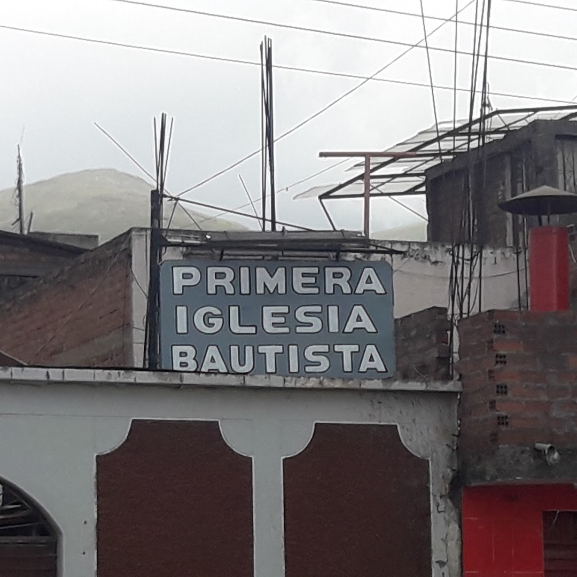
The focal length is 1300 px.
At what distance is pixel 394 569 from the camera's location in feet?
37.2

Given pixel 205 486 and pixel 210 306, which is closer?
pixel 205 486

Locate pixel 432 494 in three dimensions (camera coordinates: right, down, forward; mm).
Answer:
(1278, 1828, 11570)

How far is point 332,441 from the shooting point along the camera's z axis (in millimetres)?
11383

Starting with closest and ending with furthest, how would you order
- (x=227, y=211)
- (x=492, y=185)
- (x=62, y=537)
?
(x=62, y=537) < (x=227, y=211) < (x=492, y=185)

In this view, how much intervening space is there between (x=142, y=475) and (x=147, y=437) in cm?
32

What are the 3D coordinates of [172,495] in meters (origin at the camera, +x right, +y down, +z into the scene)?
(-0.96, 1.71, 10.78)

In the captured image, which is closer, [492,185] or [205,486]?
[205,486]

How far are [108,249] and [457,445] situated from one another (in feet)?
26.9

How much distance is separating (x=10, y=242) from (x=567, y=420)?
14.0m

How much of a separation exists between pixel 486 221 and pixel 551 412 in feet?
34.9

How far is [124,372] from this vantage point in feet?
35.2

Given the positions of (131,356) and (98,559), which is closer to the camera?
(98,559)

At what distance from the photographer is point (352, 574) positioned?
11.2 metres

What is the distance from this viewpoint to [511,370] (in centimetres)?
1112

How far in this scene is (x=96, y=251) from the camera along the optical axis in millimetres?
18734

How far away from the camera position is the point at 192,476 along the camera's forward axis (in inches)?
428

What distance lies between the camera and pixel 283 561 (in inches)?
432

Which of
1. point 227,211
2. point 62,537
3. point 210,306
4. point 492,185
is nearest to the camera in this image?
point 62,537

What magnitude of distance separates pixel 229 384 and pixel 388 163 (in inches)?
383

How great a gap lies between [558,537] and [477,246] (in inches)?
311

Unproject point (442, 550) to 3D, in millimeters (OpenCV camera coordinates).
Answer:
(1355, 2311, 11500)

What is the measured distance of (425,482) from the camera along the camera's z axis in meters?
11.6
